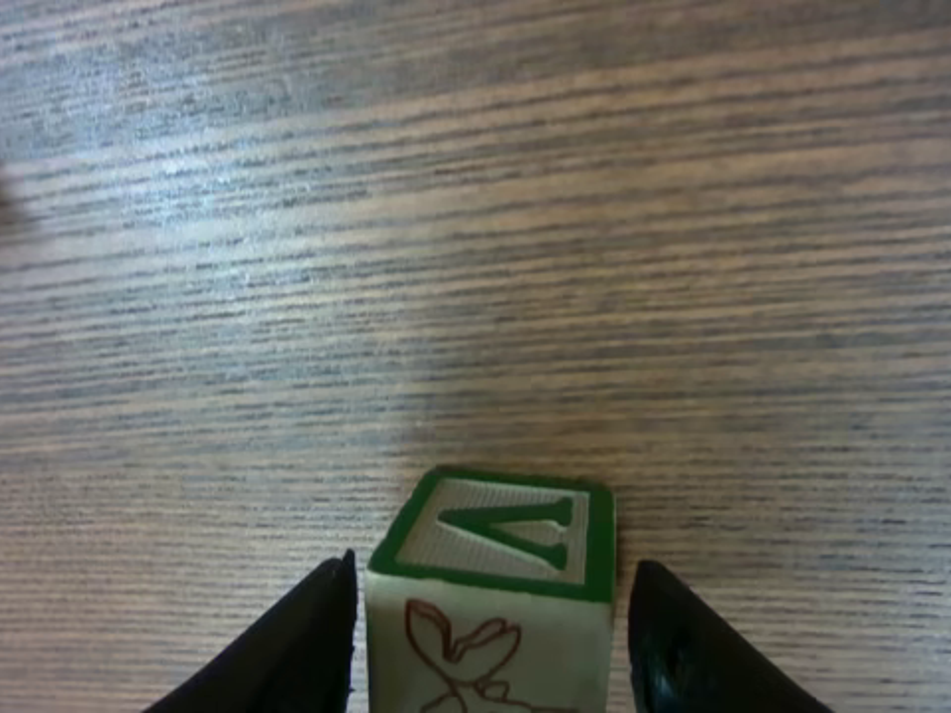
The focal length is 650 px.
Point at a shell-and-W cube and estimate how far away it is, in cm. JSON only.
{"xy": [492, 561], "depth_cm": 8.1}
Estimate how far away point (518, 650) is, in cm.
7.7
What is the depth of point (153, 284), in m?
0.105
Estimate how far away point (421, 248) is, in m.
0.095
